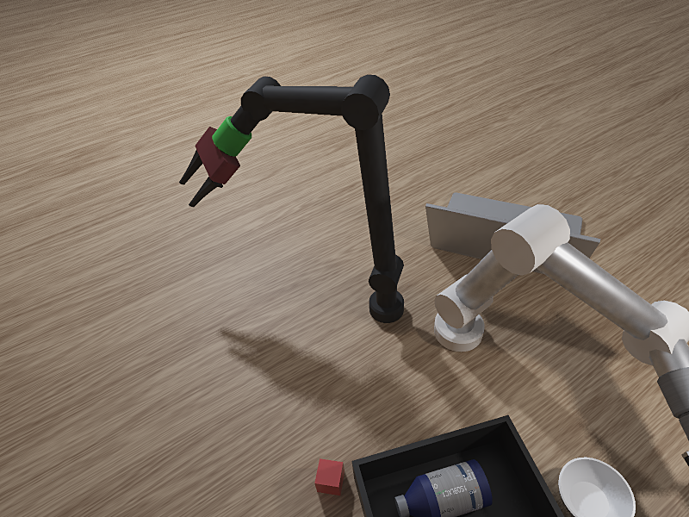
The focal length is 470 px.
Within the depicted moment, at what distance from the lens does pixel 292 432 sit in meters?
0.824

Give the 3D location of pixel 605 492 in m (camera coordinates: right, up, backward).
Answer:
(0.402, -0.361, -0.718)

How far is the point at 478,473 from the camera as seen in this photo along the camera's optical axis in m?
0.689

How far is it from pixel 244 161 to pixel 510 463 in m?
1.111

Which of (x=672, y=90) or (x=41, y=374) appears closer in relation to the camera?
(x=41, y=374)

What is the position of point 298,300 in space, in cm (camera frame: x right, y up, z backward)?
(-10.3, -9.3, -104.1)

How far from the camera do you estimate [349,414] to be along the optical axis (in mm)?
842

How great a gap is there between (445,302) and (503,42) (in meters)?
1.577

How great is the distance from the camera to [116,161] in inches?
59.37

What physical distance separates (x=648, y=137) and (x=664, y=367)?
0.976 metres

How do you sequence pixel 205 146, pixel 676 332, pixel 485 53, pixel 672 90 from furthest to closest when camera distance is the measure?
pixel 485 53 → pixel 672 90 → pixel 205 146 → pixel 676 332

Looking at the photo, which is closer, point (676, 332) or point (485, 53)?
point (676, 332)

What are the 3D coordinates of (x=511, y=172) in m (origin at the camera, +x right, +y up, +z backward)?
(0.474, 0.243, -1.323)

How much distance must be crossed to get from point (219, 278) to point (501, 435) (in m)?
0.694

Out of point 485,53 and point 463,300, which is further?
point 485,53

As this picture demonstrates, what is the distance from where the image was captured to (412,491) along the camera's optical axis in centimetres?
69.1

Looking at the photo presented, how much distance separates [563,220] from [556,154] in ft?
2.717

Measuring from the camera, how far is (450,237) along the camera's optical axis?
103.9 cm

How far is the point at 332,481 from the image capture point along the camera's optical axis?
28.54 inches

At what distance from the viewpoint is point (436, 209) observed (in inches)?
37.09

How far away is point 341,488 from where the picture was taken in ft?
2.457

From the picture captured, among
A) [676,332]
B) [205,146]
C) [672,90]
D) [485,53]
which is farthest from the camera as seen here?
[485,53]

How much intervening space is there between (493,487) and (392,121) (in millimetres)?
1178
